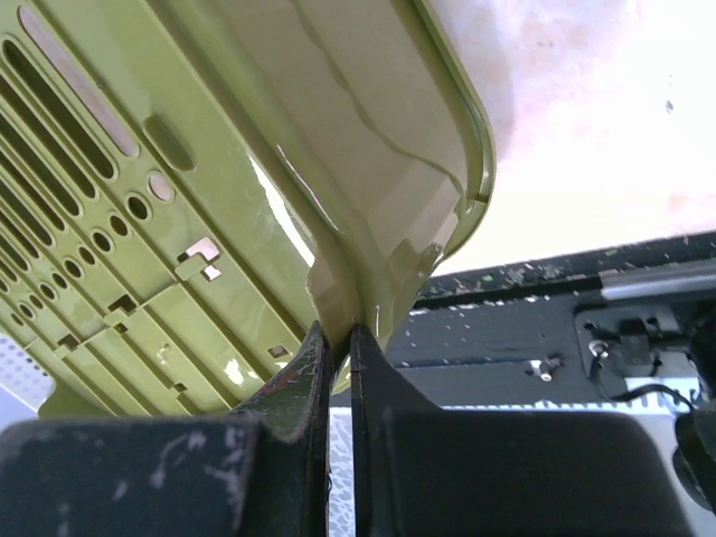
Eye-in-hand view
Prompt: Distance, the surface at (47,208) to the surface at (279,263)? Round it. Write numbers in words.
Response: eleven centimetres

Prompt: How far off is the surface at (25,118) from whoever took this picture? Round it. Write numbers in words.
Response: sixteen centimetres

Prompt: The surface at (47,208) or the surface at (370,356), farther from camera?
Response: the surface at (47,208)

Prompt: Estimate depth: the surface at (647,223). Round it. Write numbers in words.
Response: twenty-eight centimetres

Prompt: Tell me the distance from the viewpoint to the surface at (712,170). Round it. Write numbers in words.
Response: twenty-five centimetres

Prompt: is the surface at (427,239) closer than 40 centimetres to the camera
Response: yes

